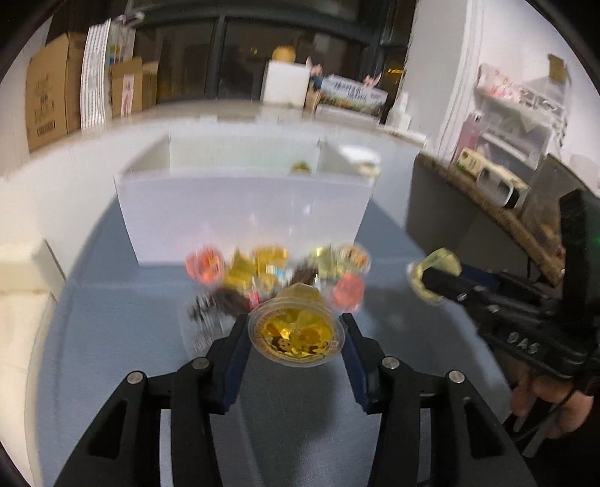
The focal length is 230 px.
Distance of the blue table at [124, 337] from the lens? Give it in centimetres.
Approx. 17.6cm
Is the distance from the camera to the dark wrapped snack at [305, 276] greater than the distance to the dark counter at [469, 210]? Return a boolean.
False
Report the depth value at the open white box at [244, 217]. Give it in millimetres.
Approx. 239mm
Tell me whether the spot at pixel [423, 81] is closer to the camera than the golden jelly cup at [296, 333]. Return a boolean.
False
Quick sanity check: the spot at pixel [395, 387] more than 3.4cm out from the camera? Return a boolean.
True
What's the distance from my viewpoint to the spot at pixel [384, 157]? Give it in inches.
Approx. 24.0in
